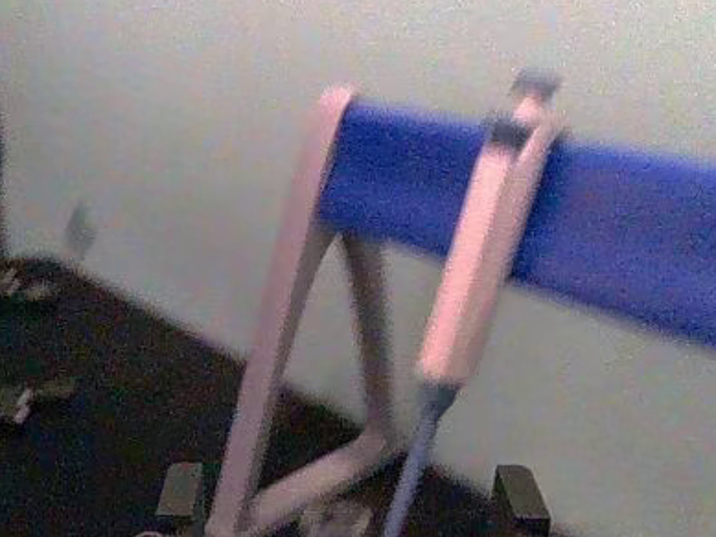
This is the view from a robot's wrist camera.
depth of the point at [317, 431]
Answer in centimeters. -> 57.0 cm
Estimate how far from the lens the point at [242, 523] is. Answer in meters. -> 0.434 m
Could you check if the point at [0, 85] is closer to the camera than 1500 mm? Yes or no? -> yes
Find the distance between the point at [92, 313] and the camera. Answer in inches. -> 29.0 in
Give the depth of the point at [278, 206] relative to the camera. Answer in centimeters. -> 60.5 cm
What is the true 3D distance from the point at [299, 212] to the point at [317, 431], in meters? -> 0.232 m
